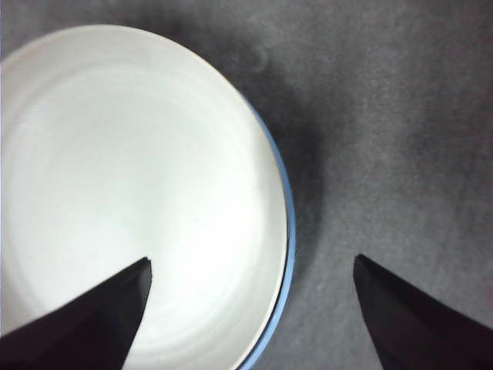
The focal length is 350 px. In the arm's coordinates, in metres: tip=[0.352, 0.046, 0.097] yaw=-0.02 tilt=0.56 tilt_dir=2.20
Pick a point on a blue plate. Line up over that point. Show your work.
Blue plate: at (287, 190)
Spot straight below the gripper: (288, 251)
Offset right in the image ~ 0.000 m
Offset up in the image ~ 0.029 m
Image right, in the arm's axes = (cos(yaw), sin(yaw)) = (cos(-0.02), sin(-0.02)) = (1.000, -0.020)
Image up, in the arm's axes = (-sin(yaw), cos(yaw)) = (0.020, 1.000)
Move = offset right * image right + offset up * image up = 0.000 * (1.000, -0.020) + 0.029 * (0.020, 1.000) = (0.001, 0.029) m
Target = tip + move = (0.352, 0.046) + (0.001, 0.029) = (0.353, 0.075) m
Length of the move = sqrt(0.001**2 + 0.029**2) = 0.029 m
Lined up to begin with (within 0.02 m)? 0.029 >= 0.02, so no
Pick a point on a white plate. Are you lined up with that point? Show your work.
White plate: at (131, 192)
Spot straight below the gripper: (288, 251)
Offset right in the image ~ -0.105 m
Offset up in the image ~ 0.030 m
Image right, in the arm's axes = (cos(yaw), sin(yaw)) = (cos(-0.02), sin(-0.02)) = (1.000, -0.020)
Image up, in the arm's axes = (-sin(yaw), cos(yaw)) = (0.020, 1.000)
Move = offset right * image right + offset up * image up = -0.105 * (1.000, -0.020) + 0.030 * (0.020, 1.000) = (-0.104, 0.032) m
Target = tip + move = (0.352, 0.046) + (-0.104, 0.032) = (0.248, 0.078) m
Length of the move = sqrt((-0.104)**2 + 0.032**2) = 0.109 m
Lined up (within 0.02 m)? 0.109 >= 0.02, so no
